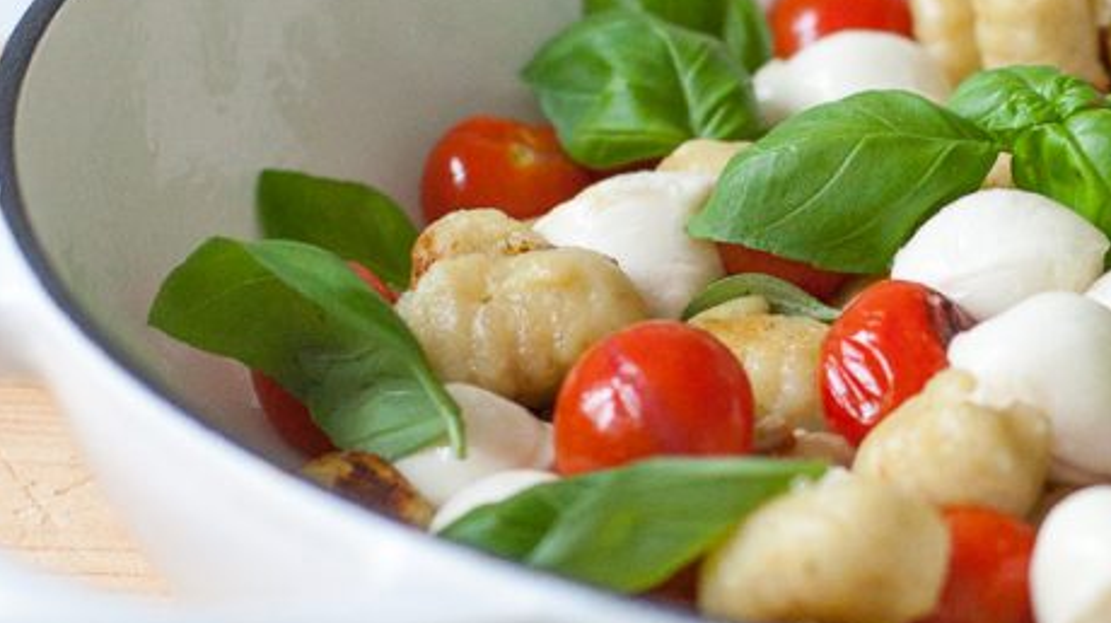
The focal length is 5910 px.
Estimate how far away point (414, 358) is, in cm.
74.4
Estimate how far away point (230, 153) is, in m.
0.801
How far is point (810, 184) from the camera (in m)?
0.771
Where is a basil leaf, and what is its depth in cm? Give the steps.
Location: (626, 517)
Endpoints: (445, 537), (822, 469)
Size in pixels = √((822 − 445)² + (537 − 469)²) = 383 px
Actual size ≈ 4.4 cm
Distance = focal length × actual size / size in pixels = 5910 × 4.4 / 383 = 67.9 cm
